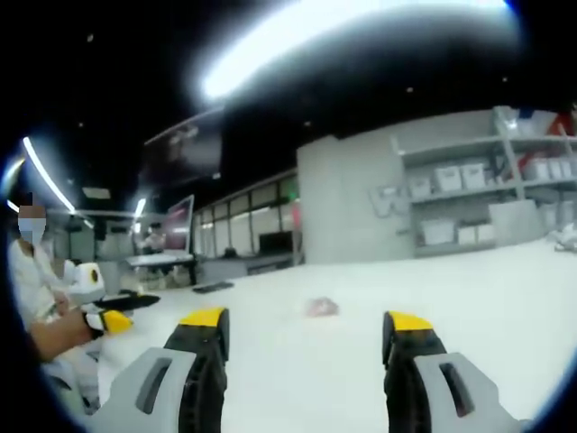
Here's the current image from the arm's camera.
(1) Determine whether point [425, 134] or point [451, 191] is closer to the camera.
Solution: Point [451, 191] is nearer.
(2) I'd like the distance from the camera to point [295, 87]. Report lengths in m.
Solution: I'd estimate 1.9 m.
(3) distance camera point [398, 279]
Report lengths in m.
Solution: It's roughly 0.6 m from the lens.
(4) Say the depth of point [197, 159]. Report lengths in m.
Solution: I'd say 0.7 m.
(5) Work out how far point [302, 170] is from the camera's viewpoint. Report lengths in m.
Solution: Depth: 3.2 m.
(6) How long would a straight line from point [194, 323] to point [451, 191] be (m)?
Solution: 2.2 m or so.
